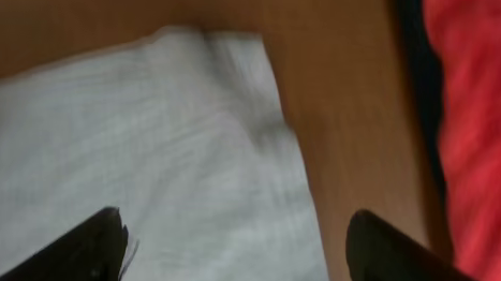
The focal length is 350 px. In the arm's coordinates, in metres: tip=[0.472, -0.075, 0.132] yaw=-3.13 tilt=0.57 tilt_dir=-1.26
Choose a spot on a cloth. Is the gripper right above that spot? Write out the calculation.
Cloth: at (142, 130)
Going straight down, the gripper lands at: (275, 175)
Offset right in the image ~ -0.096 m
Offset up in the image ~ 0.030 m
Image right, in the arm's axes = (cos(yaw), sin(yaw)) = (cos(-3.13), sin(-3.13)) = (-1.000, -0.012)
Image up, in the arm's axes = (-sin(yaw), cos(yaw)) = (0.012, -1.000)
Move = offset right * image right + offset up * image up = -0.096 * (-1.000, -0.012) + 0.030 * (0.012, -1.000) = (0.096, -0.029) m
Goal = tip + move = (0.472, -0.075) + (0.096, -0.029) = (0.568, -0.104) m
Length of the move = sqrt(0.096**2 + (-0.029)**2) = 0.100 m
Lined up (within 0.02 m)? 0.100 >= 0.02, so no
